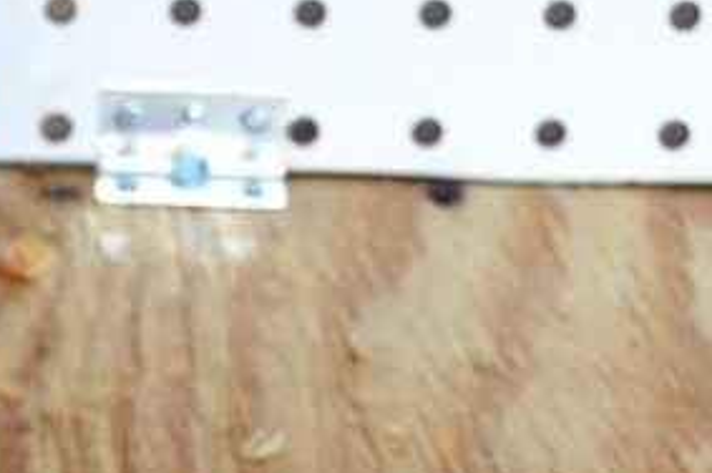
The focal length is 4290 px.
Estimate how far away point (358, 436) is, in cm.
75.0
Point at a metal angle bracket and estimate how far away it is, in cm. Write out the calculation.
Position in the image: (192, 149)
Opposite edges: (96, 144), (285, 154)
Apparent size = √((285 − 96)² + (154 − 144)²) = 189 px
Physical size ≈ 3.8 cm
Depth = focal length × physical size / apparent size = 4290 × 3.8 / 189 = 86.3 cm
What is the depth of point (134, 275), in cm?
81.7
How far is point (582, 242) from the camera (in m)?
0.837
